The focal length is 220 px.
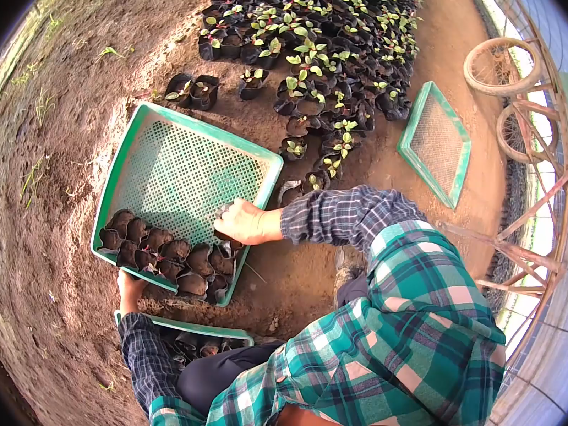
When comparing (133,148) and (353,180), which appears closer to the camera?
(133,148)

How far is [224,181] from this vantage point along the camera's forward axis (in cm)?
55.6

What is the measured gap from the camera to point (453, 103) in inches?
35.88

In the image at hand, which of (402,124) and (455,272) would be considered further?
(402,124)

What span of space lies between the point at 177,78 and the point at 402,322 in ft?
2.096

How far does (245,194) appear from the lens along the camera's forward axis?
0.579 meters

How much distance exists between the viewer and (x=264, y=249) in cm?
60.1

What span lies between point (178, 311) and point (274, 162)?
521 mm

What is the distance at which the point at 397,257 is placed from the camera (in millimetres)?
218

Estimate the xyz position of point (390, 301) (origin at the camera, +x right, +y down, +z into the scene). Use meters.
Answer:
(0.097, 0.080, 0.172)

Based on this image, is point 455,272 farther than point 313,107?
No

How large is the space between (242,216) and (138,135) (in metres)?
0.385

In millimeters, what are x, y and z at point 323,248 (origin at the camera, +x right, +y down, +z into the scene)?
(120, 109, 661)

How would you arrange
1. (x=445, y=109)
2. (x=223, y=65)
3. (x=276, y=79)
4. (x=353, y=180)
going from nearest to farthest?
(x=223, y=65), (x=276, y=79), (x=353, y=180), (x=445, y=109)

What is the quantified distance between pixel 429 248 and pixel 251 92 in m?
0.523

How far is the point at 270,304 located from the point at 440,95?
1.172m

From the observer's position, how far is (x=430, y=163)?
78.3cm

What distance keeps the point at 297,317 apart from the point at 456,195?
0.909 meters

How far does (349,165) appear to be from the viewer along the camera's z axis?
68.1 centimetres

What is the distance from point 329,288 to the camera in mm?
675

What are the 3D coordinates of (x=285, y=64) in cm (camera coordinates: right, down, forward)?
(0.1, -46.1, 56.9)

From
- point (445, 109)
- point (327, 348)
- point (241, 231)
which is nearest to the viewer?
point (327, 348)

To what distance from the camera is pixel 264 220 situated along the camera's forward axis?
0.434m
